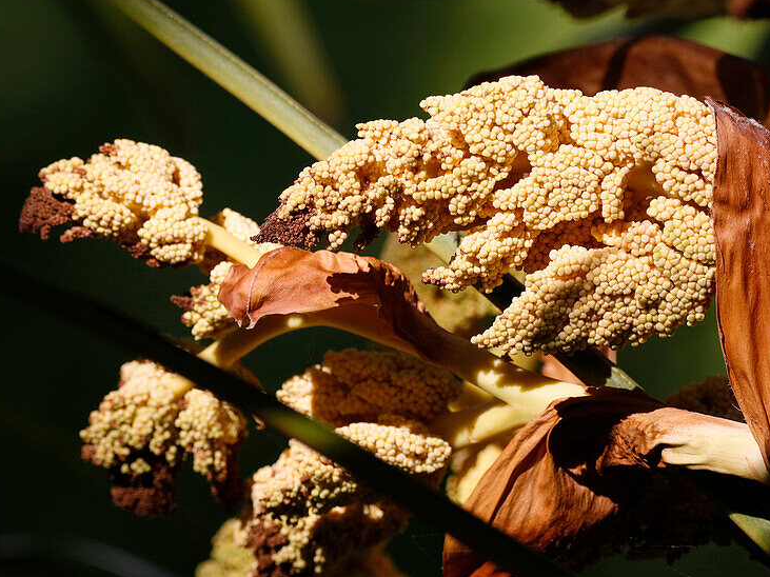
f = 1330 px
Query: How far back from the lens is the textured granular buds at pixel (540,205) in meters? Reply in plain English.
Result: The depth is 0.466 m.
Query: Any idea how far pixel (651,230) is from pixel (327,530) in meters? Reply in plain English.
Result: About 0.170 m, straight-line.
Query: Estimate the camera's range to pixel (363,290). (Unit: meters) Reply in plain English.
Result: Its depth is about 0.472 m.
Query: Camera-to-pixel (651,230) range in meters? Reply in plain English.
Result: The depth is 0.470 m.
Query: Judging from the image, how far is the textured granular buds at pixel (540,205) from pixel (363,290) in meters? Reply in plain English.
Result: approx 0.069 m
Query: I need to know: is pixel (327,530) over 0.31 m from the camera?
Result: yep
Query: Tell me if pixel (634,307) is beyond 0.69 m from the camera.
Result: nope
